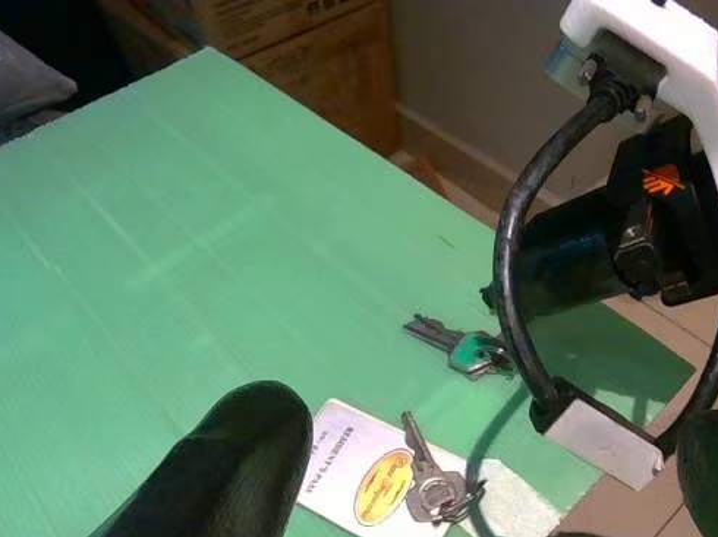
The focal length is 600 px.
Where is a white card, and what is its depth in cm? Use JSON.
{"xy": [359, 474], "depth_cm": 26.2}
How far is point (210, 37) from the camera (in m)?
0.831
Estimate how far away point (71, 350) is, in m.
0.311
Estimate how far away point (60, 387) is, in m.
0.298
